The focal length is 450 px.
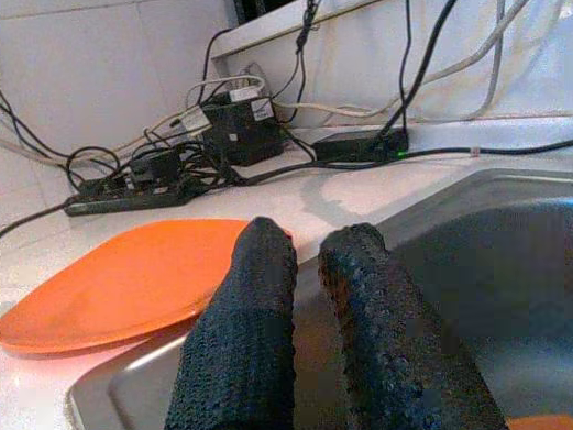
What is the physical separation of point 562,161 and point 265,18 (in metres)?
0.524

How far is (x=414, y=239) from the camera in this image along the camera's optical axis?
35.6 cm

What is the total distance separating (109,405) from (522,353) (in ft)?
1.098

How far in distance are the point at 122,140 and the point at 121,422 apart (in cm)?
70.5

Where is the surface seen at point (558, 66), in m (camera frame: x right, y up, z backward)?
(0.260, 0.142, -0.417)

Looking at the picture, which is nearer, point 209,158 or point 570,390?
point 570,390

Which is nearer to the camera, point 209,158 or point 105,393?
point 105,393

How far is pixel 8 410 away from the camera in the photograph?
0.248 metres

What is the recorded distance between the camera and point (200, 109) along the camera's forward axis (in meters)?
0.775

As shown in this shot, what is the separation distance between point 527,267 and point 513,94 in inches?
7.86

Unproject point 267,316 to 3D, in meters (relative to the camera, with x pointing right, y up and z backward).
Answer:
(-0.003, -0.016, -0.068)

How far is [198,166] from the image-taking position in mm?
697

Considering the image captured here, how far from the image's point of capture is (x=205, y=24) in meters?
0.891

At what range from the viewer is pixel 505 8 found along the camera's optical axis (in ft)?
1.356

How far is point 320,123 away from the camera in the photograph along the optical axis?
72.3 centimetres

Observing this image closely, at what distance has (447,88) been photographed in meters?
0.516

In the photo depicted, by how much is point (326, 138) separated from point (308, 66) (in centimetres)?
13.1

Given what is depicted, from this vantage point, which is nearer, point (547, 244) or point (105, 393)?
point (105, 393)

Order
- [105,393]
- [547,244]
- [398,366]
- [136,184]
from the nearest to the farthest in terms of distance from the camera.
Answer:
1. [398,366]
2. [105,393]
3. [547,244]
4. [136,184]

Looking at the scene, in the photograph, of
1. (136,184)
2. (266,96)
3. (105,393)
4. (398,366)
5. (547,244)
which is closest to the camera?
(398,366)

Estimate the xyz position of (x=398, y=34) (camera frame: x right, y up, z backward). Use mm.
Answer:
(139, 225, -541)

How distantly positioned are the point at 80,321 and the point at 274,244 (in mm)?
298

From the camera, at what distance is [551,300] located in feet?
1.206
